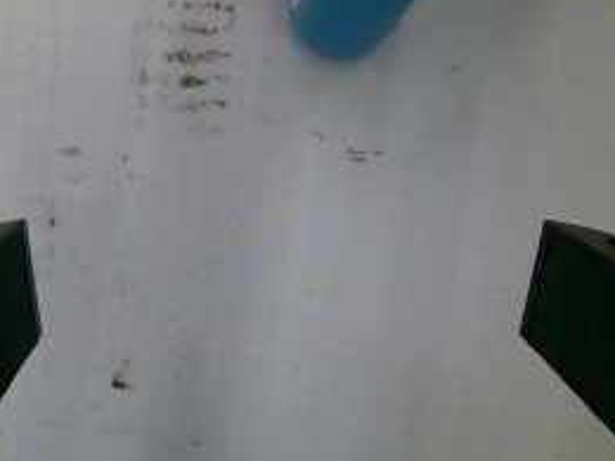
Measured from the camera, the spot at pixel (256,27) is two hundred twenty-eight millimetres away.
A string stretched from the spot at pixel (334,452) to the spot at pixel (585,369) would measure one hundred sixty millimetres.
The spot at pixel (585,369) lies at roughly ninety-two millimetres from the camera.
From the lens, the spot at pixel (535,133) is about two hundred fifty-one millimetres away.
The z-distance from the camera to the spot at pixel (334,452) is two hundred thirty millimetres.
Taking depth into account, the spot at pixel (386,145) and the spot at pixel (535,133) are seventy millimetres apart.
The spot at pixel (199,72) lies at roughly two hundred twenty-three millimetres from the camera.
